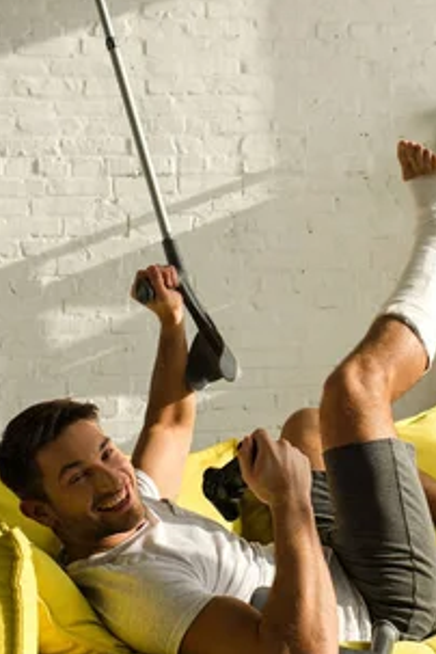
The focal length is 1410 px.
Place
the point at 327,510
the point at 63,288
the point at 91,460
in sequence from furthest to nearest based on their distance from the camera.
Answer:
1. the point at 63,288
2. the point at 327,510
3. the point at 91,460

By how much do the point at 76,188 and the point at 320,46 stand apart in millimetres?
1101

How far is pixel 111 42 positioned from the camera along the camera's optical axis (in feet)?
12.6

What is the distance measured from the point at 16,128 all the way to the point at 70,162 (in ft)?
0.76

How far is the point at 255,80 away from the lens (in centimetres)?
543

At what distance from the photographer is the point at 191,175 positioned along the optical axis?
5.37 metres

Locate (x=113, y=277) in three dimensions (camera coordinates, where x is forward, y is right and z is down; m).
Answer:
(5.29, -0.39, -0.18)

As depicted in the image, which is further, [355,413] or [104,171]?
[104,171]

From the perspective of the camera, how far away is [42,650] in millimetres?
2177

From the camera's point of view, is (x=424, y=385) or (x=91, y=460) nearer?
(x=91, y=460)

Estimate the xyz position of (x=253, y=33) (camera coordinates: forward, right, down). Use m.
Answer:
(5.45, 0.14, -1.13)

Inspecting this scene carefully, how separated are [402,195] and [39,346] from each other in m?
1.51

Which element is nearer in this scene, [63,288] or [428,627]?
[428,627]

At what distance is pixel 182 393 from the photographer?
2991mm

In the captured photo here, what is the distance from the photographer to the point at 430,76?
5527 millimetres

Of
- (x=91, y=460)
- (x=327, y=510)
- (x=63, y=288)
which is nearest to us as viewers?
(x=91, y=460)

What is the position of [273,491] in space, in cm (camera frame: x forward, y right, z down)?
(214, 8, 25)

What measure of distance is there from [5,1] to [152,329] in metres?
1.33

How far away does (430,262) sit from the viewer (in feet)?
9.27

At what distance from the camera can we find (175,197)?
17.6 ft

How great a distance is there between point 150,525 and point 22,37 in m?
3.27

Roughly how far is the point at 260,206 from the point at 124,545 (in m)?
3.17

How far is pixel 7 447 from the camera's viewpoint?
239cm
